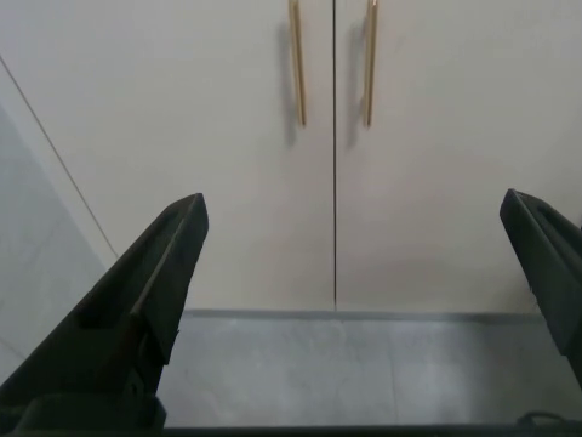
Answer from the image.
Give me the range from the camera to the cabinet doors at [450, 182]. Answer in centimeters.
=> 57.8 cm
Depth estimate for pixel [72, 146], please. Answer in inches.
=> 23.3 in
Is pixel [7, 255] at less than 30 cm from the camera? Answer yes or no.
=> no
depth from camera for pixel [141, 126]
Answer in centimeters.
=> 55.9 cm
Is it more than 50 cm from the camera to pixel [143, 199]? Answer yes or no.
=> yes
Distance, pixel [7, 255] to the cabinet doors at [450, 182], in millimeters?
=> 639 mm
